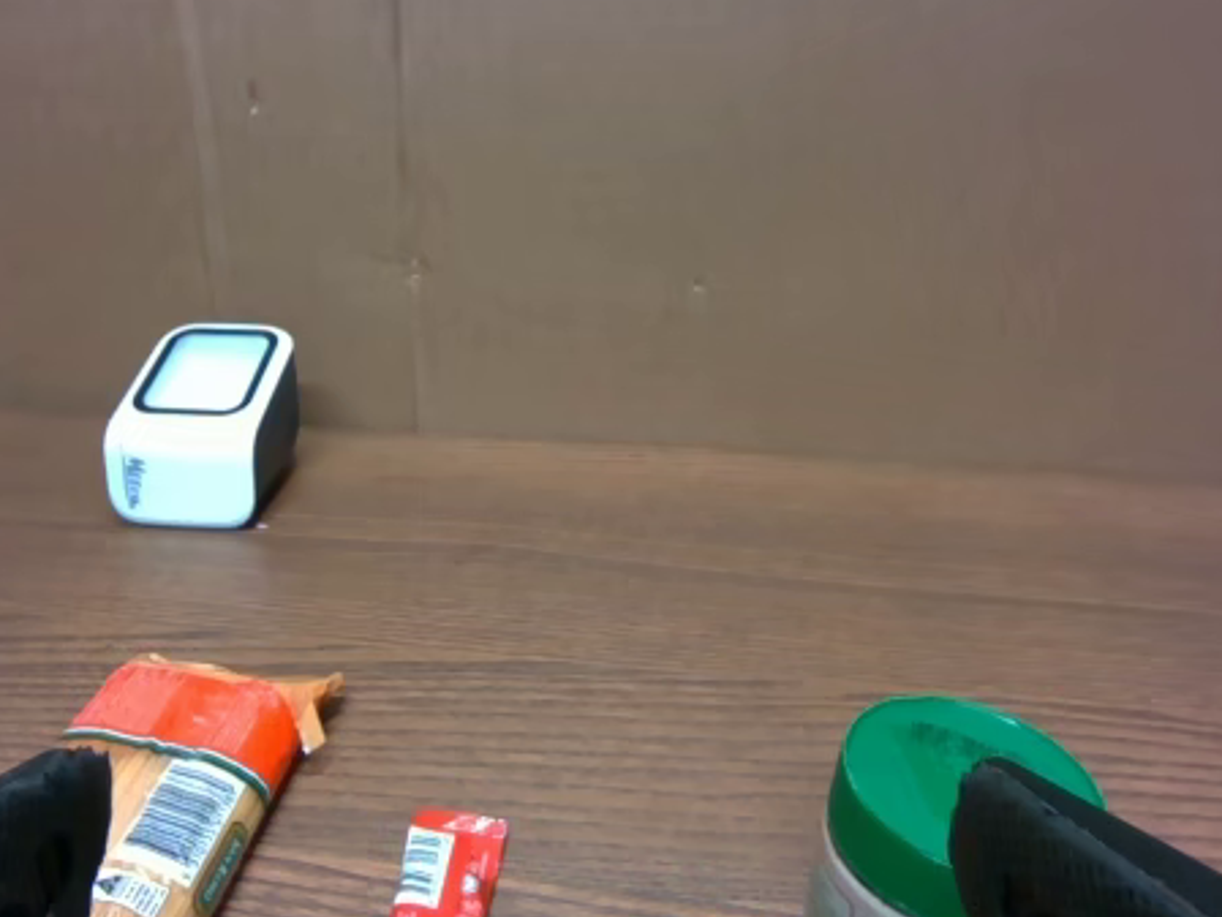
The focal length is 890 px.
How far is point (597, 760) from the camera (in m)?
0.352
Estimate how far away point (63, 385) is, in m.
0.683
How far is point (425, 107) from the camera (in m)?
0.553
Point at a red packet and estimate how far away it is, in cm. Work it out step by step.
Position in the image: (453, 850)
Endpoints: (401, 884), (489, 905)
Span in pixels = √((489 - 401)² + (905 - 884)²) = 90 px
True span ≈ 2.9 cm
Distance = focal length · true span / span in pixels = 890 · 2.9 / 90 = 28.7 cm
